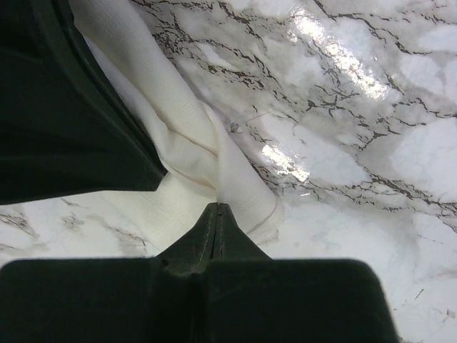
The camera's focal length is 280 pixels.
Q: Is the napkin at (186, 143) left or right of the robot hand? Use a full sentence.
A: Measured against the claw, the napkin at (186, 143) lies left.
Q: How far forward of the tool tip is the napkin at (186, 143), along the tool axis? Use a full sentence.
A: The forward distance from the fingertips along the approach axis to the napkin at (186, 143) is 2.6 centimeters.
